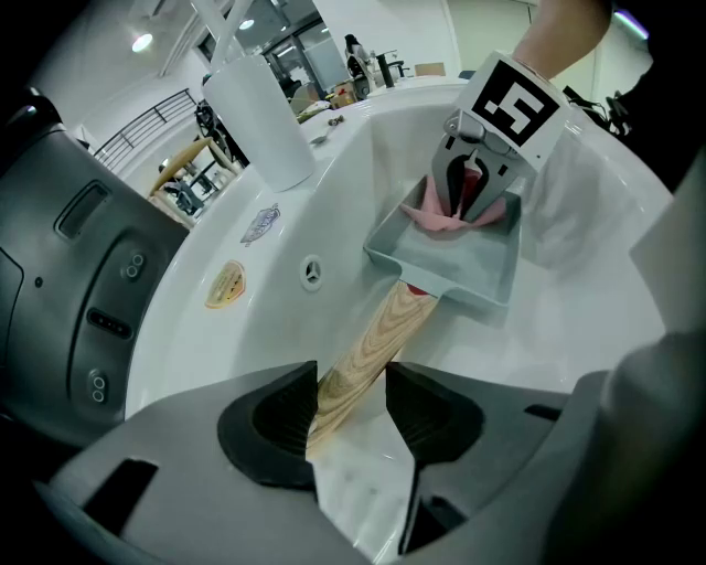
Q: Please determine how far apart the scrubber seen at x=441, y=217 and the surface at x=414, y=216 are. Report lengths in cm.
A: The distance is about 4.0 centimeters.
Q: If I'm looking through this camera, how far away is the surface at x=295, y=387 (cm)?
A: The surface at x=295, y=387 sits about 7.3 centimeters away.
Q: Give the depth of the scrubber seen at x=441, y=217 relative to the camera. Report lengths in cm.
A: The scrubber seen at x=441, y=217 sits about 20.0 centimeters away.
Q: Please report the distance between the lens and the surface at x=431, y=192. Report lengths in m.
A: Approximately 0.203 meters.
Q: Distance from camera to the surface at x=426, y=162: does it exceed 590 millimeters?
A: Nope.
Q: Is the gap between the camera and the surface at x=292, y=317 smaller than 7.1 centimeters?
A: Nope.
